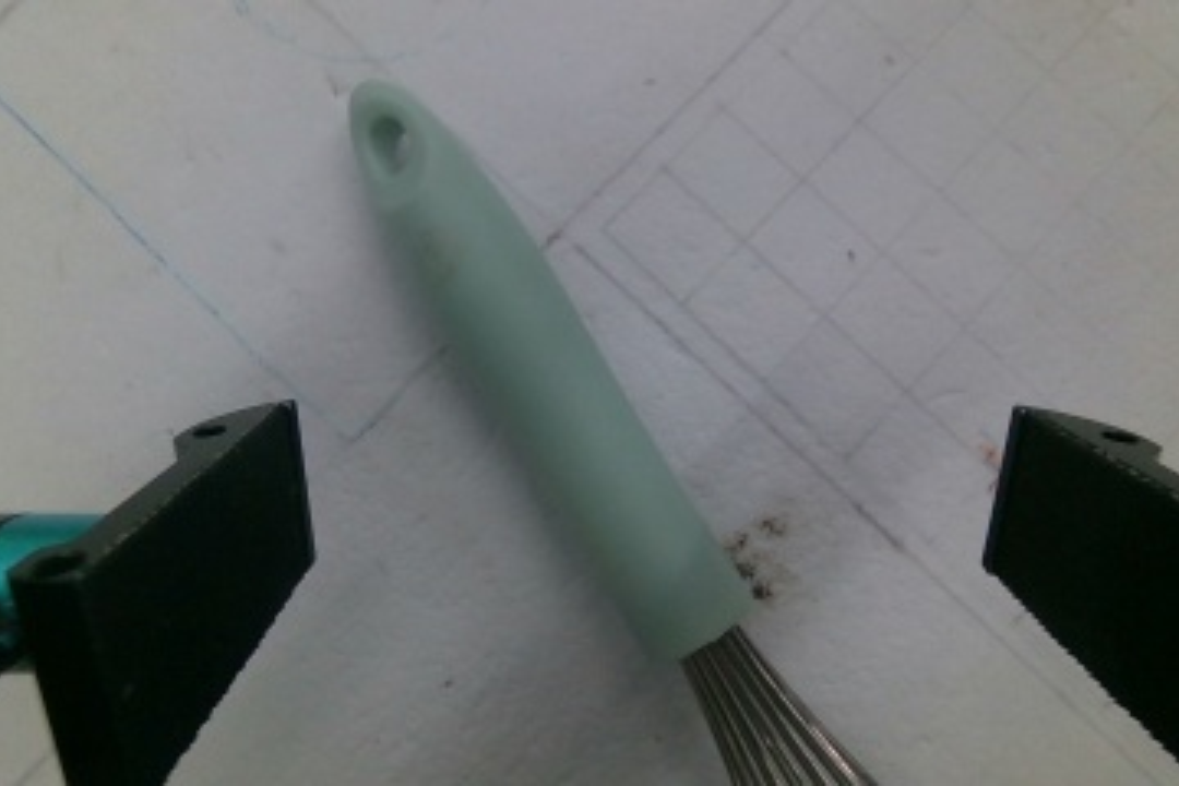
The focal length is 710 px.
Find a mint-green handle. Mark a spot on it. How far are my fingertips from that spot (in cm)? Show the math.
Where the fingertips would meet: at (637, 440), depth ≈ 11.4 cm
Mint-green handle: at (522, 342), depth ≈ 13.2 cm
Ahead = object depth - fingertip depth = 13.2 - 11.4 = 1.8 cm
Right of the fingertips ≈ -2.0 cm
Down from the fingertips ≈ -1.7 cm
Straight-line distance = √(ahead² + right² + down²) = √(1.8² + (-2.0)² + (-1.7)²) = 3.2 cm
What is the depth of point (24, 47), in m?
0.155
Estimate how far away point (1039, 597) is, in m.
0.086
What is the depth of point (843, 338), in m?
0.149
